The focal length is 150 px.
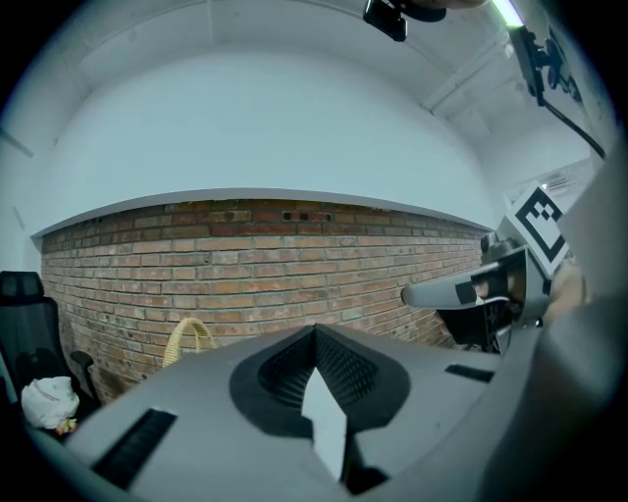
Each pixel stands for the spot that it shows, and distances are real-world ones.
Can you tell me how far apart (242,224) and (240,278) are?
0.746 feet

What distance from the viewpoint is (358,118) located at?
2.142 feet

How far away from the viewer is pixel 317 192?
21.54 inches

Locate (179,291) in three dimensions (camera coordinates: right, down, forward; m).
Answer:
(-0.548, 0.165, 0.479)

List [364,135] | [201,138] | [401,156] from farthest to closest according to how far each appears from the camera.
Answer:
1. [401,156]
2. [364,135]
3. [201,138]

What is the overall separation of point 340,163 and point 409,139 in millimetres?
704

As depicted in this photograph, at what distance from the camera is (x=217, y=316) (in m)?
0.514

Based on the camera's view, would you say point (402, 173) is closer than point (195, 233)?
No

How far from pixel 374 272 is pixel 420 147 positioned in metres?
0.980

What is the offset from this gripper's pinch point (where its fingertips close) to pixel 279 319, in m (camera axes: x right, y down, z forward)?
(-0.146, 0.229, 0.471)

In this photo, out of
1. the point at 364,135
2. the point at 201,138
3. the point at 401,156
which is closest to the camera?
the point at 201,138

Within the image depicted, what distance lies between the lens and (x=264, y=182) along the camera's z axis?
0.480m

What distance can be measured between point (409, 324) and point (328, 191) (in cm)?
89.9

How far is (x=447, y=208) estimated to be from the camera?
80.3 cm

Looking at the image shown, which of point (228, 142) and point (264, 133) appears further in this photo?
point (264, 133)

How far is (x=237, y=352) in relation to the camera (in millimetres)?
65

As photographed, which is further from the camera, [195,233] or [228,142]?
[195,233]

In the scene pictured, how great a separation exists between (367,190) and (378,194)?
0.060m

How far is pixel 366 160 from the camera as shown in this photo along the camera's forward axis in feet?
2.031

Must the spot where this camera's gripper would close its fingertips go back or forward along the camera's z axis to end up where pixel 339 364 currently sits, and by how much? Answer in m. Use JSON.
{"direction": "back", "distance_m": 0.033}

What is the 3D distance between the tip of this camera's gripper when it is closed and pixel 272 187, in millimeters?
491

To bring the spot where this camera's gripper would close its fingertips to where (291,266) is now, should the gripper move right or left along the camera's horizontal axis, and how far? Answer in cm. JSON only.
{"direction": "left", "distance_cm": 9.4}

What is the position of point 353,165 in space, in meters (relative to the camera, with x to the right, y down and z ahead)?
(0.184, -0.387, 0.594)

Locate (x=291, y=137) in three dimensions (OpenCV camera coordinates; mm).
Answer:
(-85, -477, 527)

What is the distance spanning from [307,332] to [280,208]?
607 millimetres

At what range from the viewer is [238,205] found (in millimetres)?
585

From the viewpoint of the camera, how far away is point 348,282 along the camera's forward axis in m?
0.685
